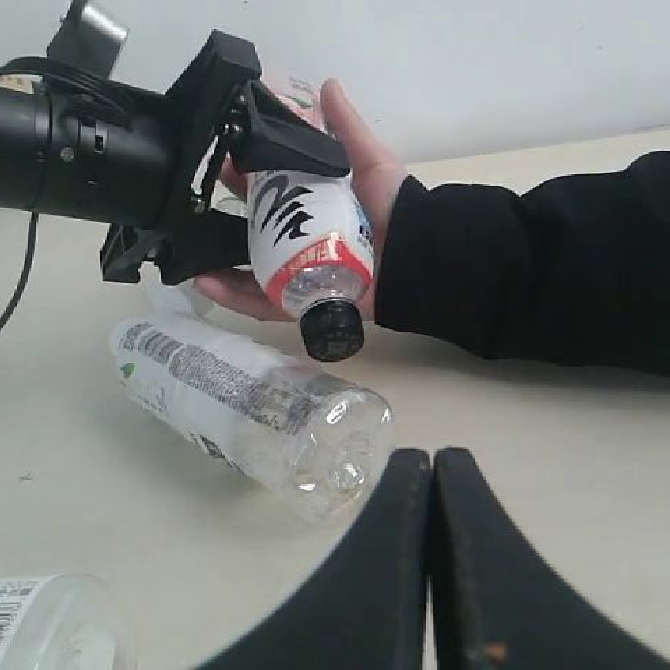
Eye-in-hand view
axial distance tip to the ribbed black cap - 15.7 cm
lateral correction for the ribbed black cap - Left
